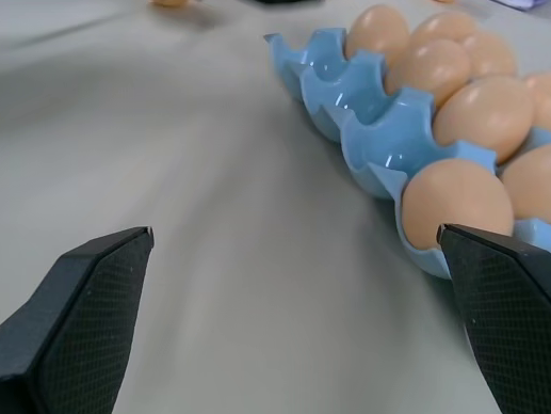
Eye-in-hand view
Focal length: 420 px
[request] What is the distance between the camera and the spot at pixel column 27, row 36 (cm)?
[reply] 28.8 centimetres
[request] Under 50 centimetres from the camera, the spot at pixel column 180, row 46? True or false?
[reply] true
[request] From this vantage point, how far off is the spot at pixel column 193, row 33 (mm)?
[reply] 317 millimetres
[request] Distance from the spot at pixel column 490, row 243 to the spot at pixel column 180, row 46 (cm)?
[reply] 27.5 centimetres
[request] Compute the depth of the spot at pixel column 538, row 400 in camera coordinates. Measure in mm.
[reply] 66 millimetres
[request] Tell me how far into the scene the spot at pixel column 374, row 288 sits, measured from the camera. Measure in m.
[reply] 0.175 metres
